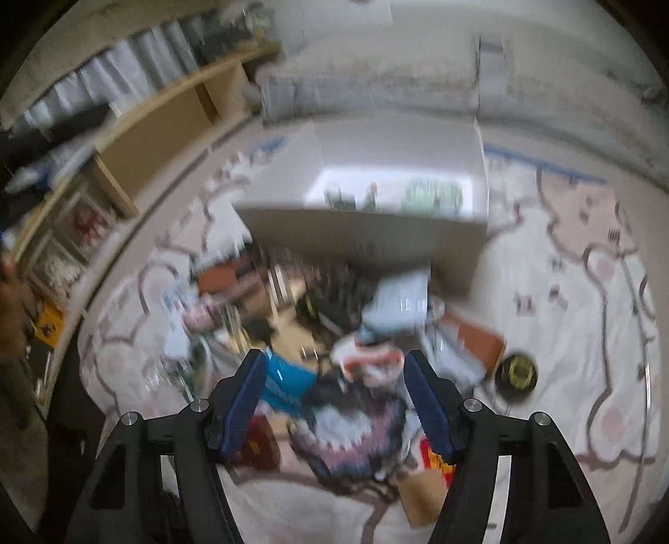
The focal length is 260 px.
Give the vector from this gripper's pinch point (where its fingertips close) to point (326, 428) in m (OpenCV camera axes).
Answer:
(-0.010, 0.094, 0.087)

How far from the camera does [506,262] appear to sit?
291 mm

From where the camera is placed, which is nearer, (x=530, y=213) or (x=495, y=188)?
(x=530, y=213)

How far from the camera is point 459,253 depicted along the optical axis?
0.785 ft

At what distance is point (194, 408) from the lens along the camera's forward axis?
0.230 feet

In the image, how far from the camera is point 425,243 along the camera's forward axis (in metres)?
0.247

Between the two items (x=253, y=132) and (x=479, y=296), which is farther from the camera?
(x=253, y=132)

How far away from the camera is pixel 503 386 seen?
0.669 feet

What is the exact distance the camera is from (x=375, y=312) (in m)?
0.248

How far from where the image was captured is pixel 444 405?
0.252 feet

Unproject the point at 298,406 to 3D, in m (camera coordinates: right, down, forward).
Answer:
(-0.038, 0.118, 0.238)

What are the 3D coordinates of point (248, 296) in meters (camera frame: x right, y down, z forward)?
(-0.108, 0.010, 0.303)

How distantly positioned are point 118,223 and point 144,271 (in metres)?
0.384

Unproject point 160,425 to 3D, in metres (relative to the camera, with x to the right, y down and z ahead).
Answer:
(-0.060, 0.047, 0.064)

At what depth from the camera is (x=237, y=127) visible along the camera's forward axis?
837mm

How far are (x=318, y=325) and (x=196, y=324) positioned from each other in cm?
16.1

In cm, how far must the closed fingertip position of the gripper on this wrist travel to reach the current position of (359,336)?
11.8

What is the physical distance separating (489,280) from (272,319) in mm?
272

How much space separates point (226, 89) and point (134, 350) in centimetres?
110.1

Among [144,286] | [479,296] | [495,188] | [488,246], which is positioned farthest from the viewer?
[144,286]

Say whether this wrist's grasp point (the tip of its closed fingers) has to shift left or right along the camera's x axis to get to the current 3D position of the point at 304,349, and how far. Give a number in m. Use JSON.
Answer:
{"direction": "left", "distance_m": 0.033}

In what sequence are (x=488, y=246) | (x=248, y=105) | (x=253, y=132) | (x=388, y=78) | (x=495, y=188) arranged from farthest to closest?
(x=248, y=105) → (x=253, y=132) → (x=388, y=78) → (x=495, y=188) → (x=488, y=246)

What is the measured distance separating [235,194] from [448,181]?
44.7 cm

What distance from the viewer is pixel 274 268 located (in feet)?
1.091

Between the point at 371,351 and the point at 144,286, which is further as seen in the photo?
the point at 144,286

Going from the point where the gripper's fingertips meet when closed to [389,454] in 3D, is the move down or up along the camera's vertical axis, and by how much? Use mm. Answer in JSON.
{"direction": "down", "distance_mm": 107}

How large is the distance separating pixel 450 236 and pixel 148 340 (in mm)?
456
